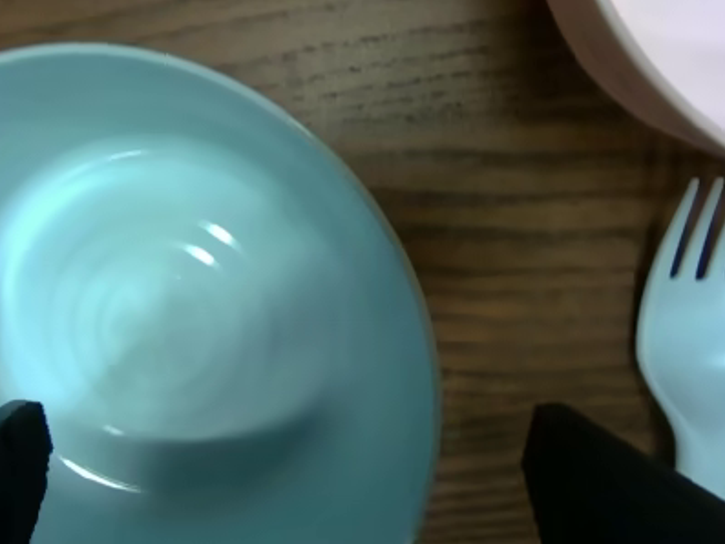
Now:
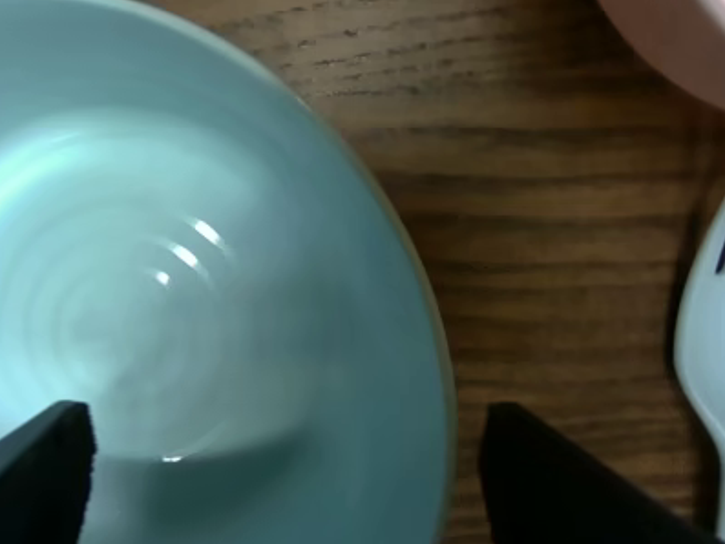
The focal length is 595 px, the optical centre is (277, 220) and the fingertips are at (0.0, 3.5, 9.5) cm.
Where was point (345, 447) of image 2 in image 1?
[348, 426]
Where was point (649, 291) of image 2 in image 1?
[615, 292]
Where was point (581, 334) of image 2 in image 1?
[556, 330]
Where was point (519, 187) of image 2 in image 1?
[501, 202]
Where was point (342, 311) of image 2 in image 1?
[343, 308]
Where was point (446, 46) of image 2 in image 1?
[438, 80]
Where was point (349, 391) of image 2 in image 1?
[352, 378]
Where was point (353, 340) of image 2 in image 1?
[355, 334]
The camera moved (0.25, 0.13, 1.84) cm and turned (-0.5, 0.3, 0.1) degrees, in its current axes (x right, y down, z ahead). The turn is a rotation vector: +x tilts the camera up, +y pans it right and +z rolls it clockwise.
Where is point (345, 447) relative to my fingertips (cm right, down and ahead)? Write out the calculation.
Match in image 1: (348, 426)
Lens distortion: small
With the camera's turn undone = (348, 426) rotated by (0.5, -0.3, -0.1) degrees = (345, 420)
Shift in y = 420 - 447 = -27 px
Pixels from centre = 420 - 220 = 200 px
Depth = (focal length * move down - pixels from centre * move ahead) / shift = (595 * 0.13 - 200 * 1.84) / (-27) = (77.35 - 368) / (-27) = -290.65 / (-27) = 10.8 cm
Right of the camera = (x - centre x) * depth / focal length = (345 - 277) * 10.8 / 595 = 1.2 cm
Down from the camera = (y - centre y) * depth / focal length = (447 - 220) * 10.8 / 595 = 4.1 cm
From the fingertips = (right, down, depth) - fingertips = (1.2, 4.1, 10.8) - (0.0, 3.5, 9.5) = (1.2, 0.6, 1.3) cm
Between the fingers? maybe
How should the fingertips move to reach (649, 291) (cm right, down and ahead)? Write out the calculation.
Match in image 1: (615, 292)
Lens distortion: small
With the camera's turn undone = (615, 292) rotated by (0.5, -0.3, -0.1) degrees = (611, 286)
Shift in x = 611 - 649 = -38 px
Pixels from centre = 611 - 277 = 334 px
Depth = (focal length * move right - pixels from centre * move ahead) / shift = (595 * 0.25 - 334 * 1.84) / (-38) = (148.75 - 614.56) / (-38) = -465.81 / (-38) = 12.3 cm
Right of the camera = (x - centre x) * depth / focal length = (649 - 277) * 12.3 / 595 = 7.7 cm
Down from the camera = (y - centre y) * depth / focal length = (291 - 220) * 12.3 / 595 = 1.5 cm
From the fingertips = (right, down, depth) - fingertips = (7.7, 1.5, 12.3) - (0.0, 3.5, 9.5) = (7.7, -2.0, 2.8) cm
Between the fingers? no
